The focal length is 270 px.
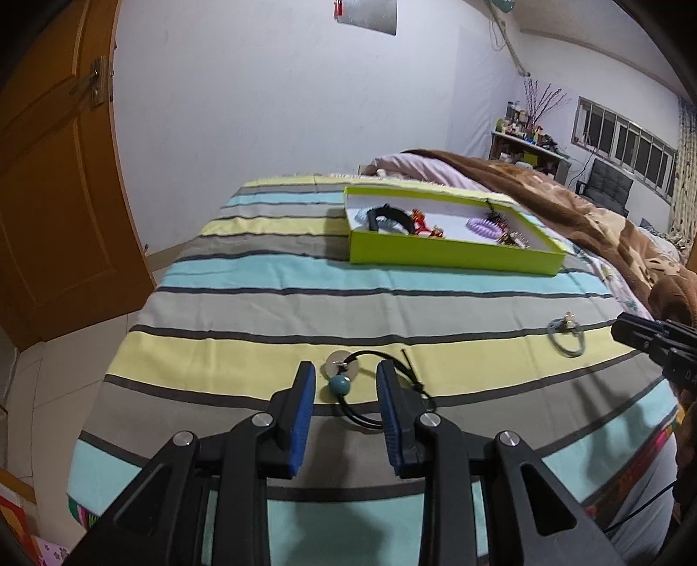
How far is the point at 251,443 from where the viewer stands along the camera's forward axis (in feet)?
0.215

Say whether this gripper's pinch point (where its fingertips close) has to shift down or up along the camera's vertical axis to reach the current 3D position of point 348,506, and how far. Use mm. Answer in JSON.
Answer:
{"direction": "down", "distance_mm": 63}

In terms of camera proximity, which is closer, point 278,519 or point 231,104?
point 278,519

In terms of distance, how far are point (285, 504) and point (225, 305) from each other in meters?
0.155

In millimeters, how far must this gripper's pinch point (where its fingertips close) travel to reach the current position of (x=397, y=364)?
51

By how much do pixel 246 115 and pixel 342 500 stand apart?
134.0 centimetres

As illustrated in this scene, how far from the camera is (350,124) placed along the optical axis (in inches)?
48.60

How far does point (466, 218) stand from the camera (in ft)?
1.213

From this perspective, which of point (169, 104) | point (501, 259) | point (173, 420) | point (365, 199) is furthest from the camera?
point (169, 104)

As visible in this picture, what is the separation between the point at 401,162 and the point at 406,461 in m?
0.811

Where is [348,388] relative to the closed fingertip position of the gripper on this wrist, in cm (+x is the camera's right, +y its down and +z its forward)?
(0.3, 1.6, 1.7)

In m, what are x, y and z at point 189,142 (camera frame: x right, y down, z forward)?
(-0.689, -0.699, 0.889)

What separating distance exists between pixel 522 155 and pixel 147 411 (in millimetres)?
2828

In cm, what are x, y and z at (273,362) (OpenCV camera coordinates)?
(-4.5, 4.0, 16.4)

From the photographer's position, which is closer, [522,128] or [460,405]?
[460,405]

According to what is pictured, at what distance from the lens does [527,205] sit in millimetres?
621

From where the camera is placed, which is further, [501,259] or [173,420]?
[501,259]

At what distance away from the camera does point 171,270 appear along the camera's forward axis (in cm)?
23.4

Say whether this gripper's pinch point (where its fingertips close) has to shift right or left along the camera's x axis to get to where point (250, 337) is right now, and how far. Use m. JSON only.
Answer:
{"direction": "left", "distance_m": 0.065}

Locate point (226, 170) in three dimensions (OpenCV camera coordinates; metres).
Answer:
(-0.558, -0.610, 1.070)

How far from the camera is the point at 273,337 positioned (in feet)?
0.590

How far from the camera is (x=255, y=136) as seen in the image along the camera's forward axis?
1042 mm

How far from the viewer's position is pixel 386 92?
3.907ft

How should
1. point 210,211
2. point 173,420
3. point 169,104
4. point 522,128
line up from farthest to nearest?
1. point 522,128
2. point 210,211
3. point 169,104
4. point 173,420

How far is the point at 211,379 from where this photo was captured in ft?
0.486

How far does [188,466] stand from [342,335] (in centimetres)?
14.0

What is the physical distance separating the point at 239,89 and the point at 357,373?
129.1 centimetres
